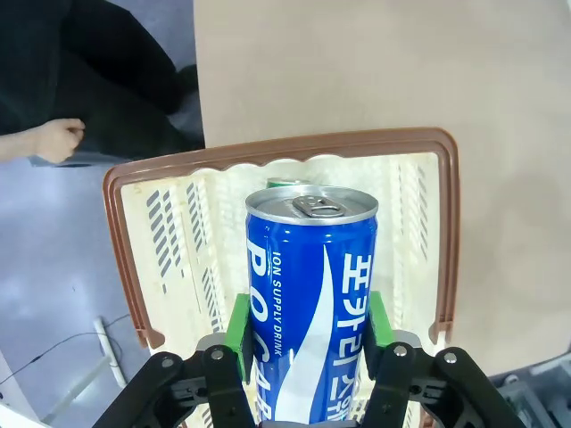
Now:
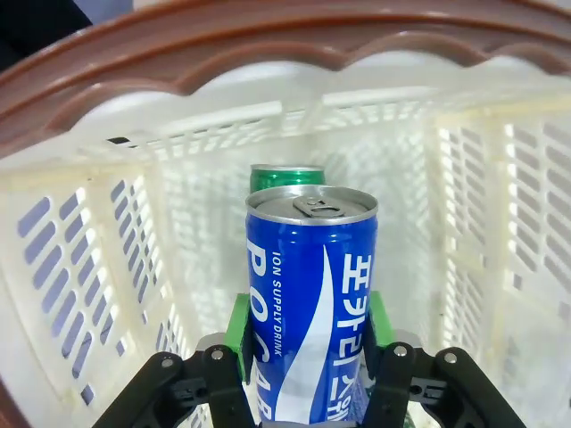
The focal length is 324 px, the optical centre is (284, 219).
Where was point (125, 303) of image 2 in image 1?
[188, 250]
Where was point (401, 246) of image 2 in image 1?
hidden
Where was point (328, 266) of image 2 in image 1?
moved
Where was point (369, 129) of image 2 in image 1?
[346, 158]
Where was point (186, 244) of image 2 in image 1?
[227, 223]
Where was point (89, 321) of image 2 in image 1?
[171, 253]
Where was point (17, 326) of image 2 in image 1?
[143, 244]
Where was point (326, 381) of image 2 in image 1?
moved
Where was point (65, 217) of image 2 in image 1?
[165, 200]
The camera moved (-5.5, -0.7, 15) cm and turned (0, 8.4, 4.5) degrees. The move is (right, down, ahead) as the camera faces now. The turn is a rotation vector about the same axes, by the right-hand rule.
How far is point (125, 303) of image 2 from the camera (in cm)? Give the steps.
In image 1: (188, 250)
Lens distortion: too large to triangulate
Depth by eye ≈ 17.6 cm
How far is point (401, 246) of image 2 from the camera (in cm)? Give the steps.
In image 1: hidden, so can't triangulate
Depth by eye ≈ 26.2 cm
